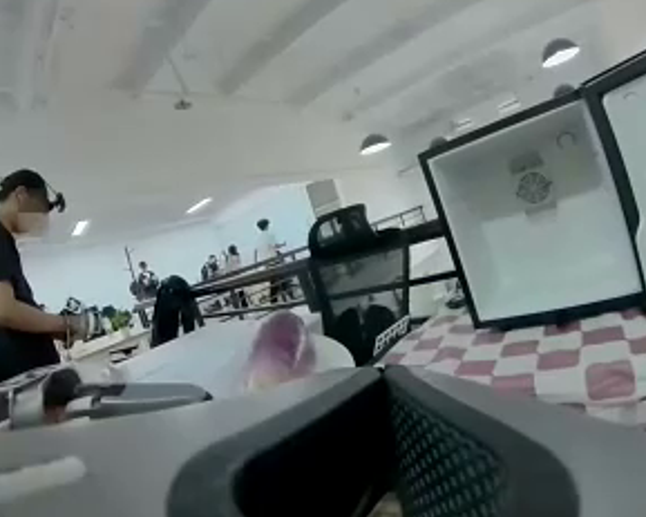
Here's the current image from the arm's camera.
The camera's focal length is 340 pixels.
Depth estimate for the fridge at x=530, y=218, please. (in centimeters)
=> 82.6
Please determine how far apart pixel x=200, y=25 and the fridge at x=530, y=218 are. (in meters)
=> 3.963
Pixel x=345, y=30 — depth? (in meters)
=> 3.879
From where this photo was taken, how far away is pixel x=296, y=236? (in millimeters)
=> 5707
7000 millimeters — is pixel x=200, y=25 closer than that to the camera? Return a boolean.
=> true
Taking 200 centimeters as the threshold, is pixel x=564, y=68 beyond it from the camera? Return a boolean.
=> true
